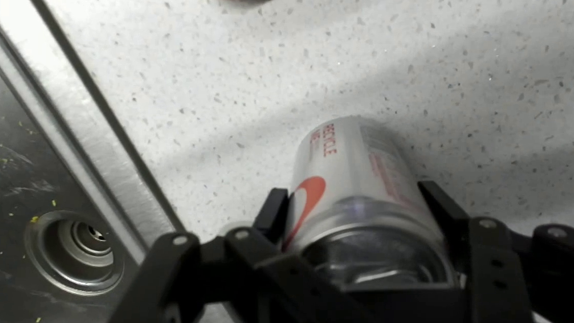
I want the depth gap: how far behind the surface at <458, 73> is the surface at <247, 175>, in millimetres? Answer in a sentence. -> It's 35 millimetres deeper.
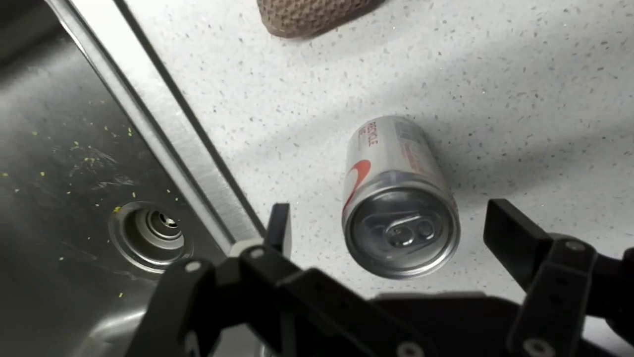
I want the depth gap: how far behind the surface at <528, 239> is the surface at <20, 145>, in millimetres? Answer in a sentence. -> It's 295 millimetres deeper.
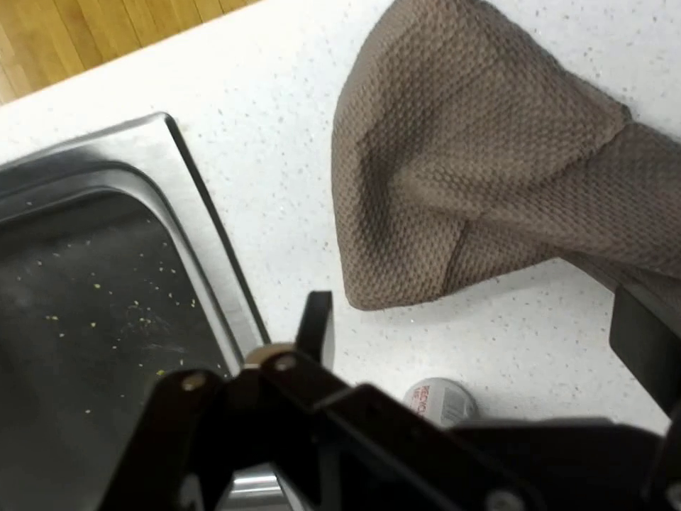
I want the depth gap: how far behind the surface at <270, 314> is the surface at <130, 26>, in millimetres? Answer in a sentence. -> It's 902 millimetres deeper.
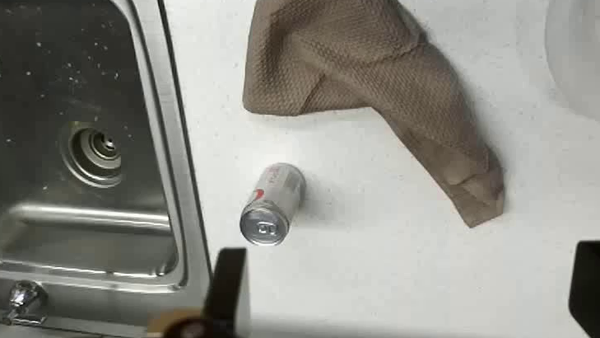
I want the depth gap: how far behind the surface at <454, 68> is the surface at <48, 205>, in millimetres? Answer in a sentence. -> It's 357 millimetres deeper.
